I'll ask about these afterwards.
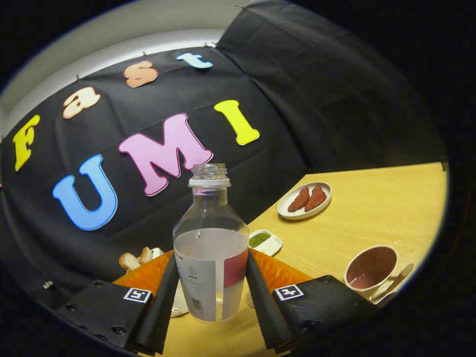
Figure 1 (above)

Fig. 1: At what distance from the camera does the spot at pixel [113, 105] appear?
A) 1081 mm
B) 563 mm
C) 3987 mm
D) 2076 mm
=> B
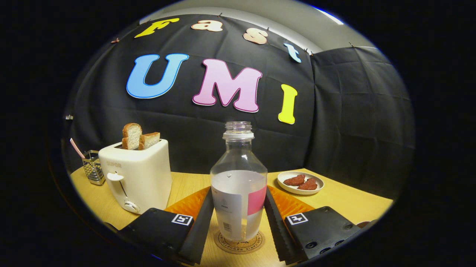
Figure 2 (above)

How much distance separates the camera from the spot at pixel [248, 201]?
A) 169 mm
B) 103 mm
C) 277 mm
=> B
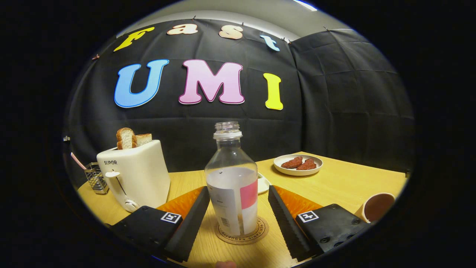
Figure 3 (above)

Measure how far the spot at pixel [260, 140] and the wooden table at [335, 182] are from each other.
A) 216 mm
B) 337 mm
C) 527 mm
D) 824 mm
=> C
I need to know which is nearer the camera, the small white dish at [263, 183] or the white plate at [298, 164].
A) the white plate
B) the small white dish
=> B
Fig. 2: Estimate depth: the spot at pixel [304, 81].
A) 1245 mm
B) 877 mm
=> B
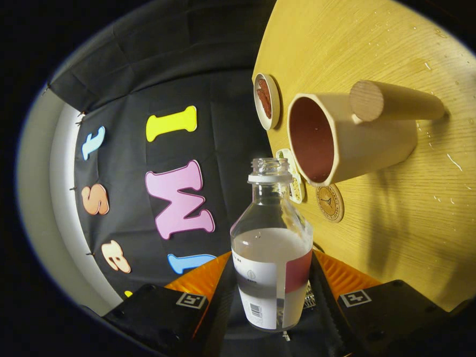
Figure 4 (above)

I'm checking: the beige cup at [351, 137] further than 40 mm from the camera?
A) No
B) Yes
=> B
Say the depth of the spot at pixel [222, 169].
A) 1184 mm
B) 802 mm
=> B
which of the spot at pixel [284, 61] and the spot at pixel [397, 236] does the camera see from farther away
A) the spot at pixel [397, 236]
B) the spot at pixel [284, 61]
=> B
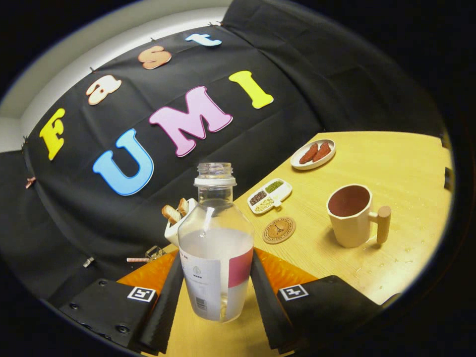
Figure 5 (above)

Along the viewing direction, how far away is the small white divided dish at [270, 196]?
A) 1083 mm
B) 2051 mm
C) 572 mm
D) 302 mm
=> C
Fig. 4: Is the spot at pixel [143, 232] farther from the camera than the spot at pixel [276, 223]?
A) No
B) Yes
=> B
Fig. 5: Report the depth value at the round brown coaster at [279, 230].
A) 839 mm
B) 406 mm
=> B
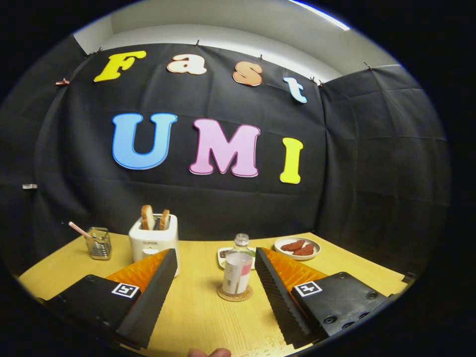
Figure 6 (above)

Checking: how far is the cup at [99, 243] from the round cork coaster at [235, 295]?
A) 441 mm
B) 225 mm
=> A
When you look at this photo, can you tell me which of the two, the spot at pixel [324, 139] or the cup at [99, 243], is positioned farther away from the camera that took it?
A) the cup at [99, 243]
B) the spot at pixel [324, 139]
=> B
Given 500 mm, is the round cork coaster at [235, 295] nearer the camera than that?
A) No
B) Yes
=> B
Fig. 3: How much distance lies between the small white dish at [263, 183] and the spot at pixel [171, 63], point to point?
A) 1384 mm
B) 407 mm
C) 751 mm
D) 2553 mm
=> C
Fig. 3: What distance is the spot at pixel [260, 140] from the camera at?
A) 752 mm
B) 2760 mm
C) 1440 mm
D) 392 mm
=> A
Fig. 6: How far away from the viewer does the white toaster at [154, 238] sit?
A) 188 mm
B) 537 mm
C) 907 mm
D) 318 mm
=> D
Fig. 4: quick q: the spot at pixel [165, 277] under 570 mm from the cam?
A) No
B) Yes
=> A
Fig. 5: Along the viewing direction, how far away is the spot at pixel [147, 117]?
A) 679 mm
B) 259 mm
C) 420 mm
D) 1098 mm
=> A
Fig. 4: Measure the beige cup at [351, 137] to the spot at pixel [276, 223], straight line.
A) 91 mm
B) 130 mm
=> A
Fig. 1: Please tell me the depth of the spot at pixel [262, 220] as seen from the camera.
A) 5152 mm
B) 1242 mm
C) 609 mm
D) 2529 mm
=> C
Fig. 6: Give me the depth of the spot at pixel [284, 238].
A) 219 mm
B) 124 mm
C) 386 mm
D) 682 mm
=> D
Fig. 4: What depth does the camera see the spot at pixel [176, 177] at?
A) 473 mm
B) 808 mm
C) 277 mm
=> B
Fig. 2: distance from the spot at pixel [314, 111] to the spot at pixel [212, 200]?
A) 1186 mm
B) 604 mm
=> A
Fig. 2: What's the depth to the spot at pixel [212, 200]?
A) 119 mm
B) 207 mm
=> A
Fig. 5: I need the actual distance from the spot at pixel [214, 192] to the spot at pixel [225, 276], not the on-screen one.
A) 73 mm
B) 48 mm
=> A
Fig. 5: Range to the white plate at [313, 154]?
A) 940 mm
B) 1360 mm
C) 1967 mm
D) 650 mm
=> D
